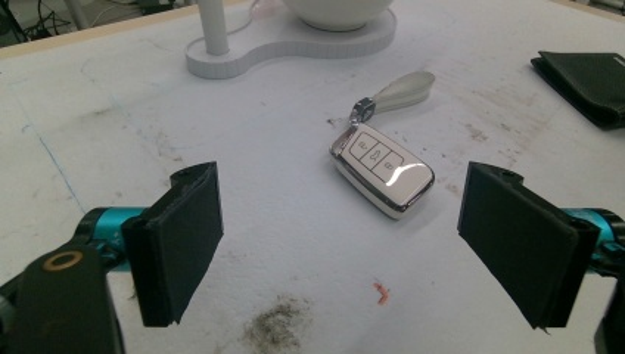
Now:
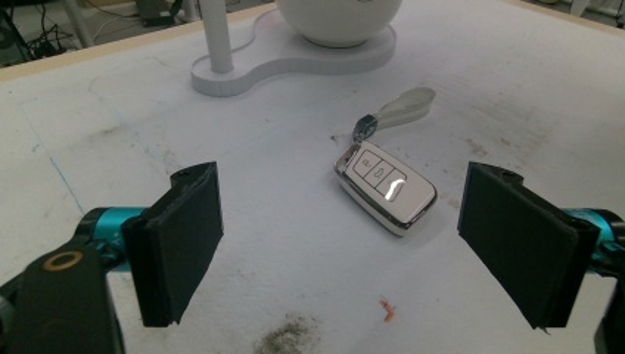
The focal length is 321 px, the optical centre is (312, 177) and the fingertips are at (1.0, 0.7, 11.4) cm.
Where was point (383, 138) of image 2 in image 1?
[381, 121]
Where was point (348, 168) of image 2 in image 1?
[344, 151]
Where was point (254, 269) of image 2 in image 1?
[246, 250]
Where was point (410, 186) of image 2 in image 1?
[407, 169]
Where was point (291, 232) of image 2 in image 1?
[284, 214]
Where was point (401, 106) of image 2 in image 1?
[400, 90]
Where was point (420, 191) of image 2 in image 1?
[418, 174]
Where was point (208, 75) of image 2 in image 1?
[203, 58]
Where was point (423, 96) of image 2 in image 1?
[423, 80]
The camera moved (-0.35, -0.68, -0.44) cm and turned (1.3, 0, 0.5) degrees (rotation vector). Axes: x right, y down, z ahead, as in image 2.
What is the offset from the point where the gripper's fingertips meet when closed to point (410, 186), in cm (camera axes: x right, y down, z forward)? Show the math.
In image 1: (407, 169)
Lens distortion: small
Corrected for the turn = (407, 169) rotated by (-1.3, 0, -0.5) degrees = (407, 175)
Parallax in y = 175 - 186 = -11 px
Pixels from centre = 175 - 177 = -2 px
Depth = (focal length · move down - pixels from centre · move ahead) / parallax = (321 · (-0.68) - (-2) · (-0.44)) / (-11) = (-218.28 - 0.88) / (-11) = -219.16 / (-11) = 19.9 cm
Right of the camera = (x - centre x) · depth / focal length = (410 - 312) · 19.9 / 321 = 6.1 cm
Down from the camera = (y - centre y) · depth / focal length = (186 - 177) · 19.9 / 321 = 0.6 cm
Offset = (right, down, depth) - fingertips = (6.1, 0.6, 19.9) - (1.0, 0.7, 11.4) = (5.1, -0.1, 8.5) cm
Would the fingertips close on that exact spot? no
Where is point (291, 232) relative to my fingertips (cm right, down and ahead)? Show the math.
In image 1: (284, 214)
Lens distortion: small
Corrected for the turn = (284, 214) rotated by (-1.3, 0, -0.5) degrees = (284, 222)
Parallax in y = 222 - 232 = -10 px
Pixels from centre = 222 - 177 = 45 px
Depth = (focal length · move down - pixels from centre · move ahead) / parallax = (321 · (-0.68) - 45 · (-0.44)) / (-10) = (-218.28 - (-19.8)) / (-10) = -198.48 / (-10) = 19.8 cm
Right of the camera = (x - centre x) · depth / focal length = (291 - 312) · 19.8 / 321 = -1.3 cm
Down from the camera = (y - centre y) · depth / focal length = (232 - 177) · 19.8 / 321 = 3.4 cm
Offset = (right, down, depth) - fingertips = (-1.3, 3.4, 19.8) - (1.0, 0.7, 11.4) = (-2.3, 2.7, 8.4) cm
Would the fingertips close on that exact spot? no
